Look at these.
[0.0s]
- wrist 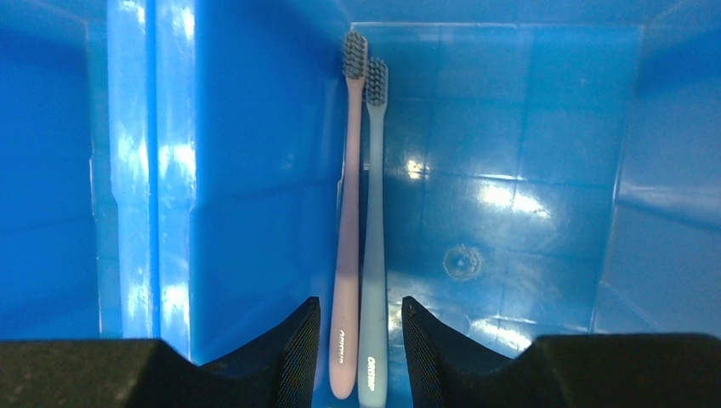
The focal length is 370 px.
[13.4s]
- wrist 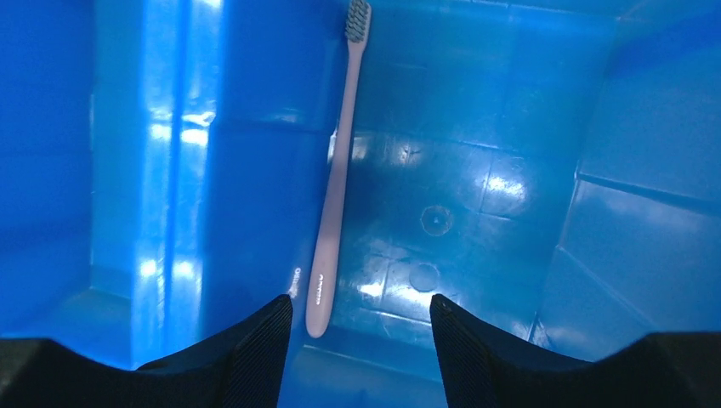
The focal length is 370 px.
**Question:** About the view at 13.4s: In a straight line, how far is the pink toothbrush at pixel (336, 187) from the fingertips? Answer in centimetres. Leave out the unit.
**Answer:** 7.2

